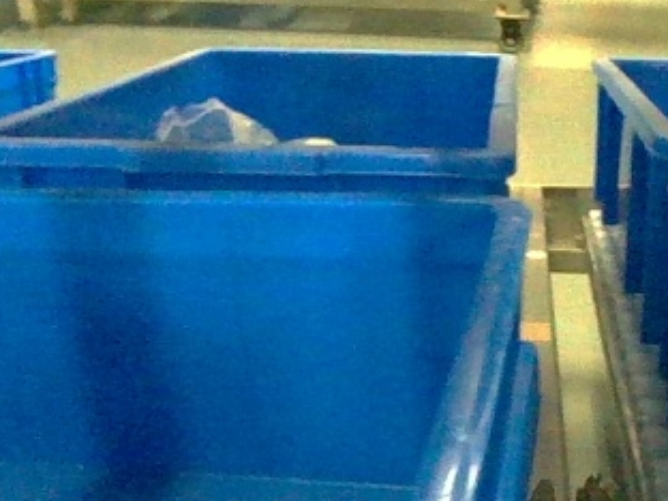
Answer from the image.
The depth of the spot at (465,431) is 22 cm.
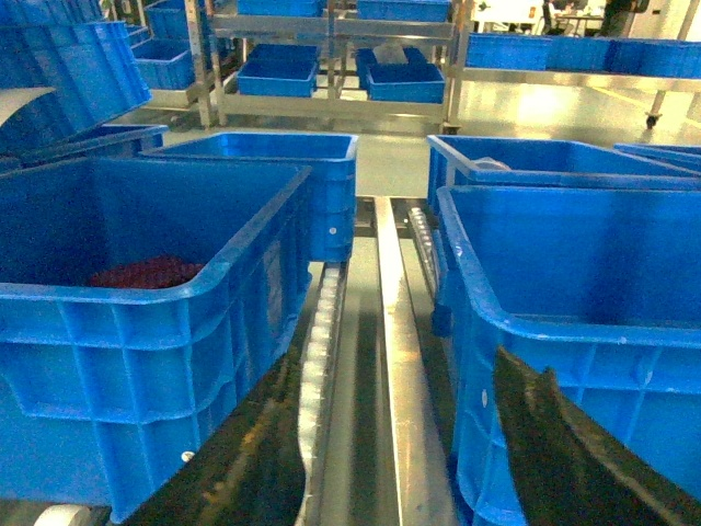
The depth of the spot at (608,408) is 22 cm.
